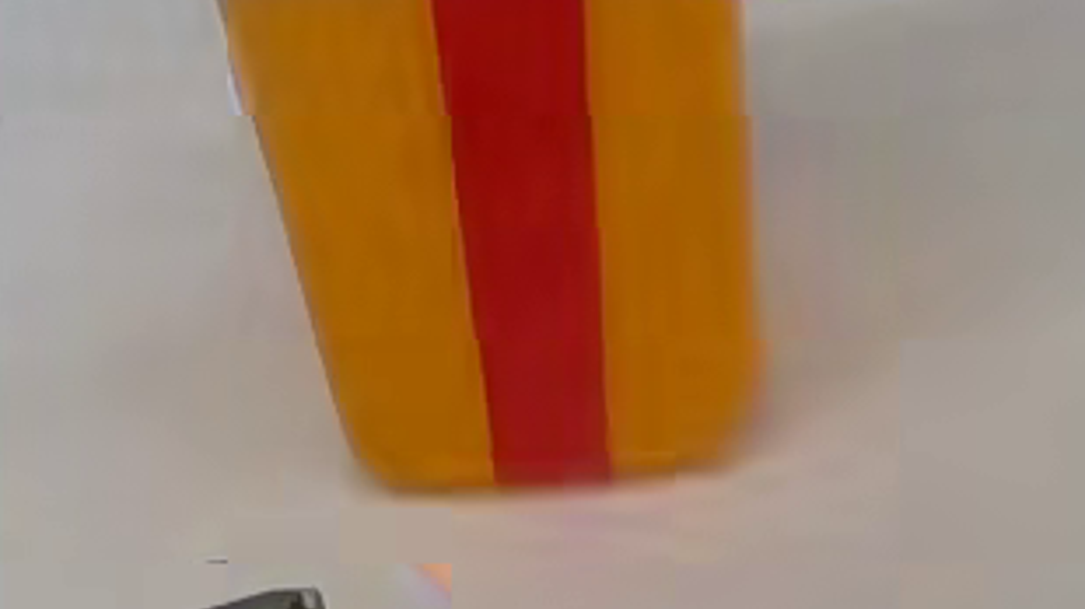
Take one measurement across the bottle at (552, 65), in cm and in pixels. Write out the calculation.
True span ≈ 4.0 cm
Edge pixels: (240, 82), (739, 55)
Span in pixels = √((739 - 240)² + (82 - 55)²) = 500 px
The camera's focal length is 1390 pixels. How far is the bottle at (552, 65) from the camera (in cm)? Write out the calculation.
Distance = focal length × true span / span in pixels = 1390 × 4.0 / 500 = 11.1 cm
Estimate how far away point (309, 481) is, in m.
0.135
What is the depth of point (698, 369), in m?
0.129
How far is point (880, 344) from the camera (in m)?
0.144
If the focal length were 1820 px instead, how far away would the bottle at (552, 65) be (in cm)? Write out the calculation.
Distance = focal length × true span / span in pixels = 1820 × 4.0 / 500 = 14.6 cm
